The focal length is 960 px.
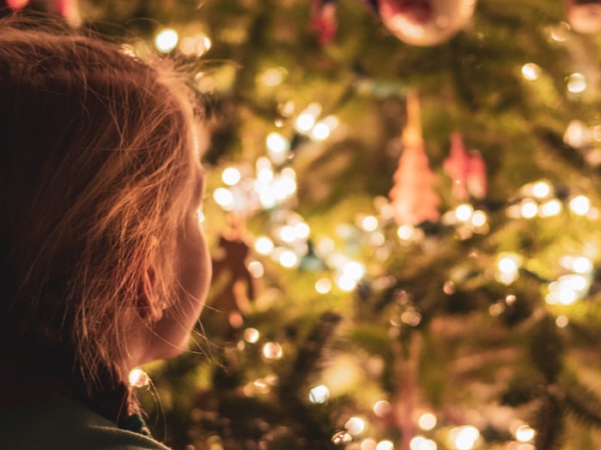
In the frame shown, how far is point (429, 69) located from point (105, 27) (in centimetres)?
46

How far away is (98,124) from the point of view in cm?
69

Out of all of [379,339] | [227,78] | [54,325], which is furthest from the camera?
[227,78]

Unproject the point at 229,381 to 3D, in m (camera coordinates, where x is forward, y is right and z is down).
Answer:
(1.11, -0.08, 0.18)

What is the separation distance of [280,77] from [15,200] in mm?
1011

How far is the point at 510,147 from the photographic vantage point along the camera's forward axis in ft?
4.93

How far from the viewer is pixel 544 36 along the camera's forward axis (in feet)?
4.66

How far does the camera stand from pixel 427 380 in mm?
1473

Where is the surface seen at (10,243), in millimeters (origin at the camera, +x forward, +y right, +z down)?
(660, -199, 12)

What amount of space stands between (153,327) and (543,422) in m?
0.54

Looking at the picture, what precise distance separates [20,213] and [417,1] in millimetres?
669

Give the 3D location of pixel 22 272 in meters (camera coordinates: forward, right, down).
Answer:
(0.66, -0.19, 0.03)

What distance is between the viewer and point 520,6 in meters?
1.42

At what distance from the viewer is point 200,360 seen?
47.3 inches

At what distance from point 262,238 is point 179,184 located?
2.49 ft

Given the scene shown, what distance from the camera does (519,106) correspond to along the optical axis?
137 cm

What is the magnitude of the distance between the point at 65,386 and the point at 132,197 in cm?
14

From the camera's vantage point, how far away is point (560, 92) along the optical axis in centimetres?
140

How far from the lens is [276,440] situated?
1.08 m

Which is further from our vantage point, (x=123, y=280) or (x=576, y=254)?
(x=576, y=254)

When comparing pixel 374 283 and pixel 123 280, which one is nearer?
pixel 123 280

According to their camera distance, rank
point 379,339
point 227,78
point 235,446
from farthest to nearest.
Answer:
point 227,78
point 379,339
point 235,446

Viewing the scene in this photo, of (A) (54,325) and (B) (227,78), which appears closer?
(A) (54,325)
